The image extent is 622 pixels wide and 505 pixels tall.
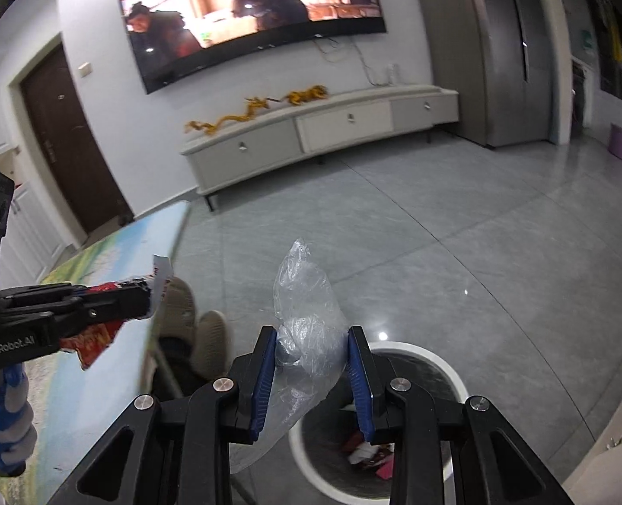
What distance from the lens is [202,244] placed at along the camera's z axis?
1242 millimetres

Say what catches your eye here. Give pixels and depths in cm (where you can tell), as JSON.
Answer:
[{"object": "wrapper", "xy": [161, 276], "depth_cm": 15.4}, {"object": "low cabinet", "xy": [327, 131], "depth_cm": 142.0}, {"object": "crumpled clear plastic bag", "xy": [306, 312]}]

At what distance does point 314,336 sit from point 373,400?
0.127 feet

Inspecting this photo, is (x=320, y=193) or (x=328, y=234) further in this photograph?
(x=320, y=193)

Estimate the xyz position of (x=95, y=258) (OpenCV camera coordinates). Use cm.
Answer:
(-43.8, 0.5, 41.2)

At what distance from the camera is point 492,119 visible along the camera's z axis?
128.1cm

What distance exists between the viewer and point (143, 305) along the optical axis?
0.137 meters

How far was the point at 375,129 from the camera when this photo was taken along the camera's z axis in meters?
1.483

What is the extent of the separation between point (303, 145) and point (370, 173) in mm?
405

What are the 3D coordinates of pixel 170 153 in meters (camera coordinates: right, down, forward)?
(-0.909, -0.654, 1.472)

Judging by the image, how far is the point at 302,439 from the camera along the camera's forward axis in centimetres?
29.0

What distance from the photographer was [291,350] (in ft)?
0.326

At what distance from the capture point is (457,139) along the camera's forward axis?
5.314ft

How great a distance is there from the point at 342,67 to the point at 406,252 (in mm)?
1346

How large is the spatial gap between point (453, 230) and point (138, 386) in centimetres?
103.3

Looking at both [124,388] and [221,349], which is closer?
[124,388]

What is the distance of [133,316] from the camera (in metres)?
0.130

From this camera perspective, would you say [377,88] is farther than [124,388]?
Yes
